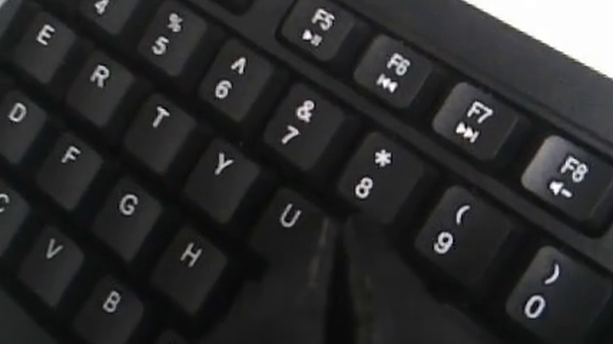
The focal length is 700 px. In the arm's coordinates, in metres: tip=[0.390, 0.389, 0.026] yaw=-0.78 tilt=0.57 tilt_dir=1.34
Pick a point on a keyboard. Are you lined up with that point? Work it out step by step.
Keyboard: at (146, 76)
Spot straight below the gripper: (361, 292)
Offset right in the picture ≈ -0.052 m
Offset up in the picture ≈ 0.044 m
Picture right, in the arm's axes = (cos(yaw), sin(yaw)) = (cos(-0.78), sin(-0.78)) = (0.711, -0.703)
Picture up, in the arm's axes = (-sin(yaw), cos(yaw)) = (0.703, 0.711)
Move = offset right * picture right + offset up * picture up = -0.052 * (0.711, -0.703) + 0.044 * (0.703, 0.711) = (-0.006, 0.068) m
Target = tip + move = (0.390, 0.389) + (-0.006, 0.068) = (0.384, 0.457) m
Distance to move = sqrt((-0.006)^2 + 0.068^2) = 0.068 m
Lined up (within 0.02 m)? 0.068 >= 0.02, so no
